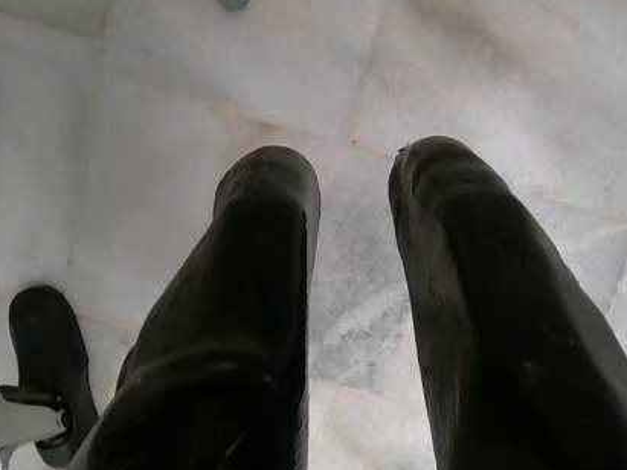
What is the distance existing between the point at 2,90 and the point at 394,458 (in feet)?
1.912

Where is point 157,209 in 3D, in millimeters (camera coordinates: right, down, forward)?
(-167, -27, 665)

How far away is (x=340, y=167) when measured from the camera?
654 millimetres

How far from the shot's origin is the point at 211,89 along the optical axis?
0.652 meters

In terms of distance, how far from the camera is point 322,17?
0.640 metres

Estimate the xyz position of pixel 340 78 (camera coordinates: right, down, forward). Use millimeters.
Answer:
(30, -165, 645)

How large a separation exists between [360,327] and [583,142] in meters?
0.309

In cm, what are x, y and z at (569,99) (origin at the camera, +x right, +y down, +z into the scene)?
(27.2, -14.3, 63.6)

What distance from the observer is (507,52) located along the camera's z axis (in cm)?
63.5

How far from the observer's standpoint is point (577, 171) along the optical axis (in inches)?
25.29

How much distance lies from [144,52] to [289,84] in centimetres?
15.7

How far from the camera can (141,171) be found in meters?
0.663

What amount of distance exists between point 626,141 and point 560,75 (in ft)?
0.326

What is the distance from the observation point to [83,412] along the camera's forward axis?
0.656 m

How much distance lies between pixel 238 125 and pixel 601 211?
39.9 cm

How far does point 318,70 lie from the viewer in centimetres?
64.5

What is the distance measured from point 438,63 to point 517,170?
141mm

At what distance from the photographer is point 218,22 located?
0.645 meters
